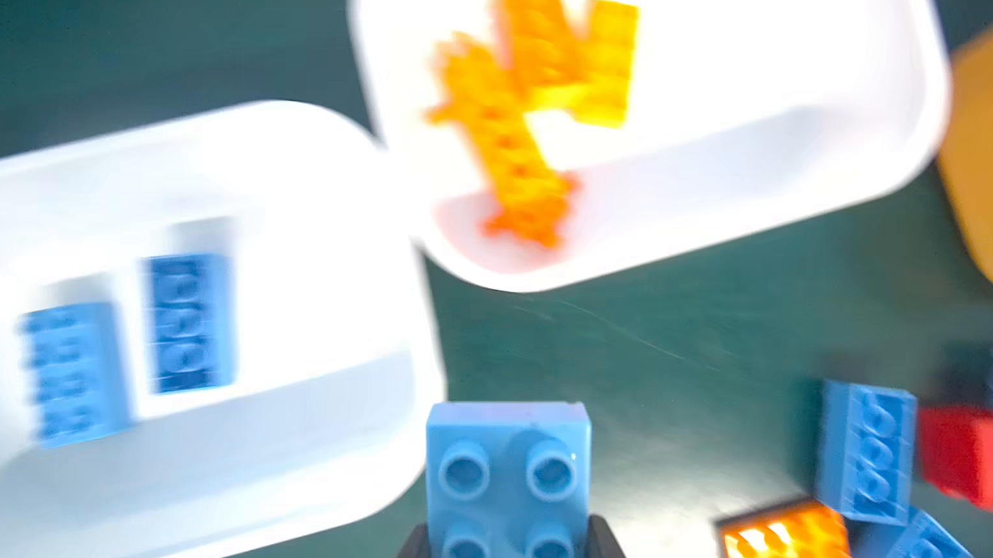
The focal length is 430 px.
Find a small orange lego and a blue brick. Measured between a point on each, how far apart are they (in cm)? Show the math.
Small orange lego: at (786, 547), depth ≈ 23.3 cm
Blue brick: at (506, 453), depth ≈ 7.9 cm
Difference in the image plane ≈ 18.6 cm
Depth difference = 23.3 − 7.9 = 15.4 cm
Straight-line distance = √(difference in the image plane² + depth difference²) = √(18.6² + 15.4²) = 24.1 cm
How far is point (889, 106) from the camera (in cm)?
20.2
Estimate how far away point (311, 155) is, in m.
0.216
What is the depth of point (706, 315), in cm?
24.6
